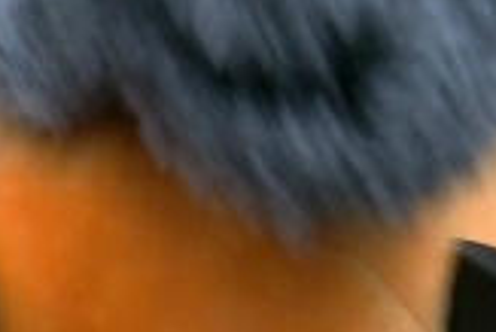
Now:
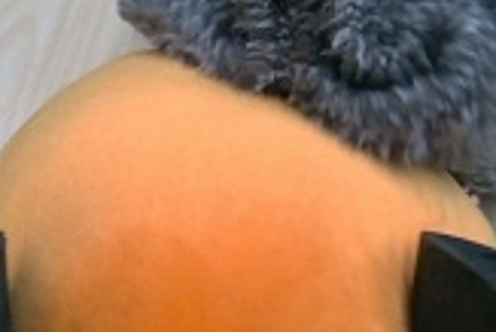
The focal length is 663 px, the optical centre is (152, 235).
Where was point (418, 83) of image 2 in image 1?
moved
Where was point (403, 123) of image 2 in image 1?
moved
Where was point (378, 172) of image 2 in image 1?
moved
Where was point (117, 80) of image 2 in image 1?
moved
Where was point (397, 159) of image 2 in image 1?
moved
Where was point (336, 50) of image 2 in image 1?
moved
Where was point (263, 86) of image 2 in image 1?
moved
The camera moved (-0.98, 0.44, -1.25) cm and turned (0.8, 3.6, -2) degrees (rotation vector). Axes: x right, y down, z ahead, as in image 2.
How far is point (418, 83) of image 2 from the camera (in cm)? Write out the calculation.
In image 1: it moved, so can't triangulate
Depth by eye ≈ 12.4 cm
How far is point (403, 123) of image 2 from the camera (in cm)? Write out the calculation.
In image 1: it moved, so can't triangulate
Depth by eye ≈ 12.0 cm
